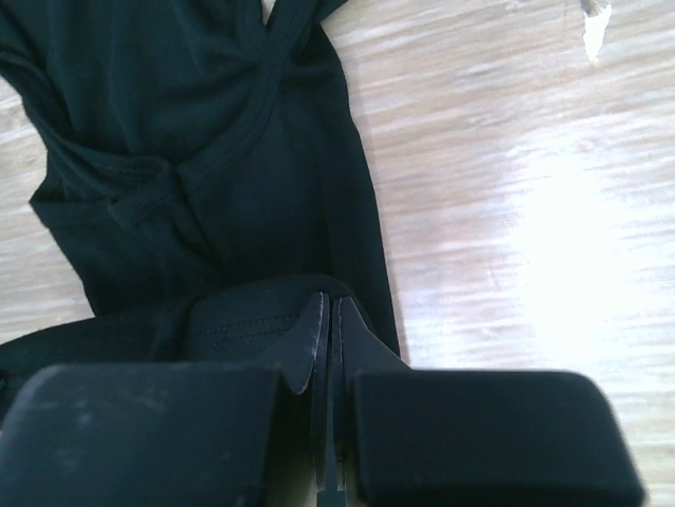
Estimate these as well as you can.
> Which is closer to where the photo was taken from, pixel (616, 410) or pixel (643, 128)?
Between pixel (616, 410) and pixel (643, 128), the one closer to the camera is pixel (643, 128).
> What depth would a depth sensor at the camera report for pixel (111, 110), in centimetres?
Along the camera's viewing axis, pixel (111, 110) is 22.2 centimeters out.
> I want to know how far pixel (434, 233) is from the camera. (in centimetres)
From where the picture was taken, pixel (434, 233) is about 21.1 centimeters away.
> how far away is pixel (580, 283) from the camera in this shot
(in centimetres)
In camera coordinates, pixel (580, 283) has a depth of 20.3 centimeters.
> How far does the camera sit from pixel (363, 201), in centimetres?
Along the camera's viewing axis, pixel (363, 201) is 21.0 centimeters out.
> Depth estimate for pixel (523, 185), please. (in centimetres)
The camera sees pixel (523, 185) at a depth of 19.7 centimeters.
